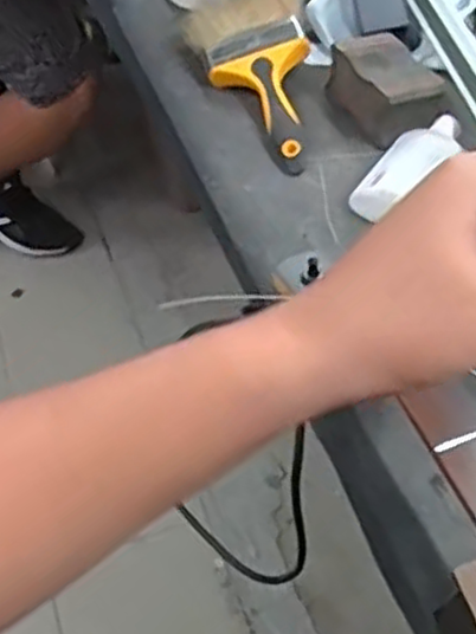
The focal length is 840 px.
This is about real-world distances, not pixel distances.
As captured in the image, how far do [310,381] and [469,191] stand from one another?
9.7cm

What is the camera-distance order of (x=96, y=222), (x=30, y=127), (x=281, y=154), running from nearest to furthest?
(x=281, y=154) < (x=30, y=127) < (x=96, y=222)

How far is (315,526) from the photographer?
1.267 m

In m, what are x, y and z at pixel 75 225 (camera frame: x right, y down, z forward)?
(-0.337, -0.193, 1.774)

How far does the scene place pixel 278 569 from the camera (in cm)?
127.5

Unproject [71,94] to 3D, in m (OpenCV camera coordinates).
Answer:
(-0.268, -0.363, 1.369)

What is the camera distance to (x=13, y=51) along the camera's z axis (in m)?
1.316

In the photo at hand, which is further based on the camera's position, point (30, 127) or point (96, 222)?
point (96, 222)

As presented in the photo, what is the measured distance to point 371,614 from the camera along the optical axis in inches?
47.31

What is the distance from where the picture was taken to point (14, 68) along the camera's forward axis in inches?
52.99

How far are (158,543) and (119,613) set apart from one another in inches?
4.34

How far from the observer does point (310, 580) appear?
124.3cm

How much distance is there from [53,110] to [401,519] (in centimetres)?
108.6

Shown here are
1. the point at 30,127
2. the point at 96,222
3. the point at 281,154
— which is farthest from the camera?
the point at 96,222

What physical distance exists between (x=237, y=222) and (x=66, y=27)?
2.498 feet

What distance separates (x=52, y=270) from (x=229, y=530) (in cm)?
72.6

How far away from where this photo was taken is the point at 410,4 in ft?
2.721

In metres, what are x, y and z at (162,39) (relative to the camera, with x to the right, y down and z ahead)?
(-0.077, -0.288, 0.866)

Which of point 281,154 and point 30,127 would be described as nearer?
point 281,154

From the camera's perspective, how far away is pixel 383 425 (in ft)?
1.808

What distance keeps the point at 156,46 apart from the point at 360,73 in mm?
237

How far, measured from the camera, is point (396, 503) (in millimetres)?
519
